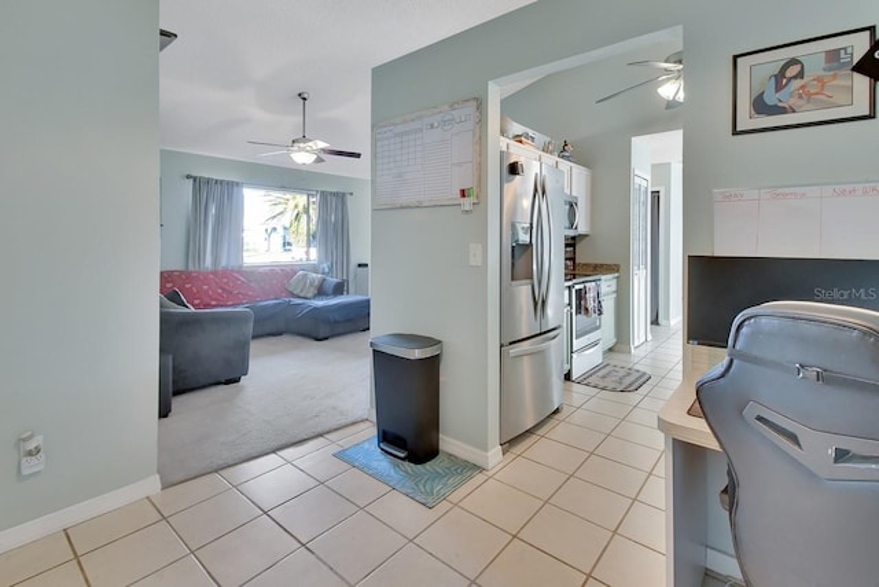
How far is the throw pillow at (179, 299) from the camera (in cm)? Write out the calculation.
Edges: (172, 288), (190, 309)
Physical span ≈ 26.8 cm
Span in pixels = sqrt((190 - 172)^2 + (309 - 288)^2) = 28 px
Focal length ≈ 420 px
Distance from the camera = focal length * physical span / span in pixels = 420 * 26.8 / 28 = 402.0 cm
